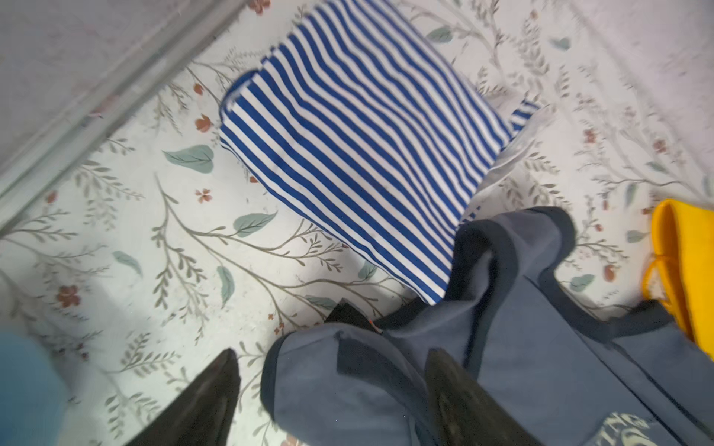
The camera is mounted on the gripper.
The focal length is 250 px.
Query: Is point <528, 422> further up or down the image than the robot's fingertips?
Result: down
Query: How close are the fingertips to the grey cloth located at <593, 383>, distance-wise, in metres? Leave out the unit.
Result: 0.272
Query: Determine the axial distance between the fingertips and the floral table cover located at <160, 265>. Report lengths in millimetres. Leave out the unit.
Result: 81
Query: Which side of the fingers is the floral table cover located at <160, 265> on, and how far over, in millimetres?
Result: left by 120
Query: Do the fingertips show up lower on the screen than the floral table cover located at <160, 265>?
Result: yes
